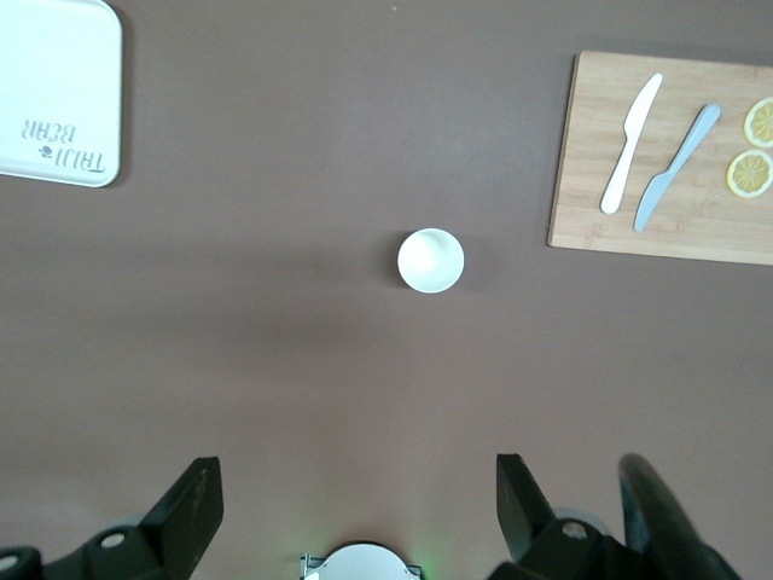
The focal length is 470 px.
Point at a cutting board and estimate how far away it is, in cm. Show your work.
Location: (702, 222)
Endpoints: (660, 256), (677, 59)
Size in pixels = sqrt((677 - 660)^2 + (256 - 59)^2) = 198 px
True size: about 24.1 cm
Distance = focal length * true size / size in pixels = 470 * 24.1 / 198 = 57.2 cm
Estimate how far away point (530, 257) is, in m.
0.625
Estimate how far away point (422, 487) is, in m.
0.696
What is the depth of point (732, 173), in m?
0.589
